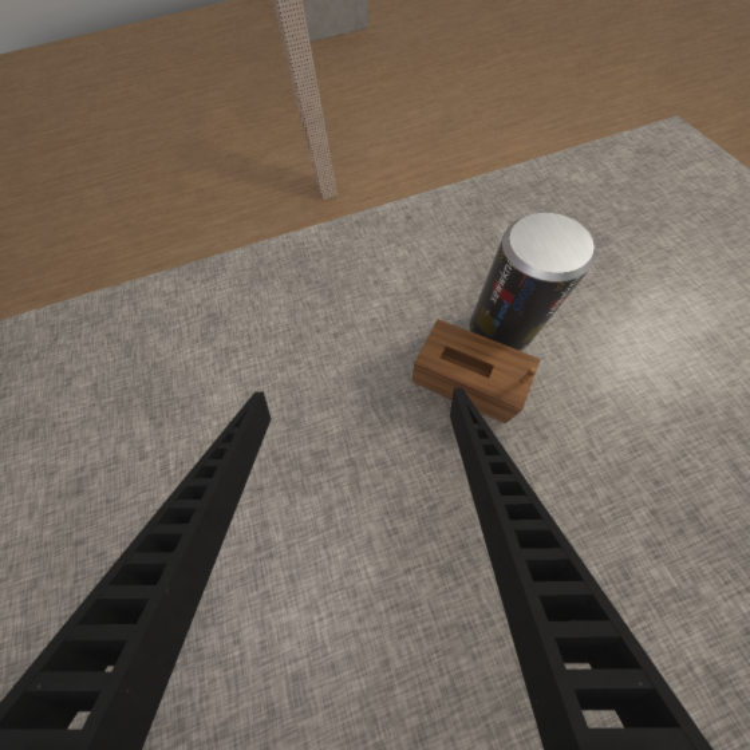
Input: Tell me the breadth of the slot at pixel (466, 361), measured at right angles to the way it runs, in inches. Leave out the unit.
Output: 0.5
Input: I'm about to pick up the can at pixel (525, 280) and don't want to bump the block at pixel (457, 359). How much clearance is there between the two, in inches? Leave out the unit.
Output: 0.4
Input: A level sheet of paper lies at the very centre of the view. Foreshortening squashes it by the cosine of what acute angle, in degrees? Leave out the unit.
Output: 24
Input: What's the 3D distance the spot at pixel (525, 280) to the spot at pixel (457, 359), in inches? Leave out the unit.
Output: 3.7
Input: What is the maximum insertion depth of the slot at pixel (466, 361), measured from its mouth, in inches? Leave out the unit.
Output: 0.7
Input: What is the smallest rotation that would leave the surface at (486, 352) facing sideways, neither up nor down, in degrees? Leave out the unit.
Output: 89
